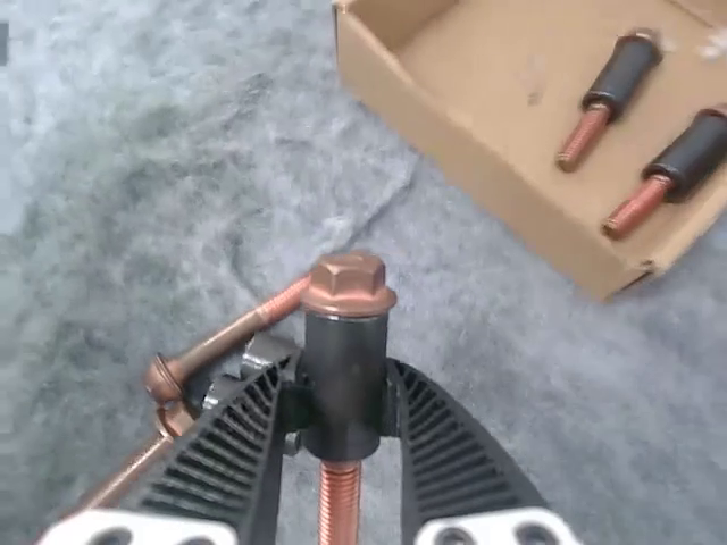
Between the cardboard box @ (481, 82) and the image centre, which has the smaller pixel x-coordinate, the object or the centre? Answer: the centre
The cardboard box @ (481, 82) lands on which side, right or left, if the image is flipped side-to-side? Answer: left
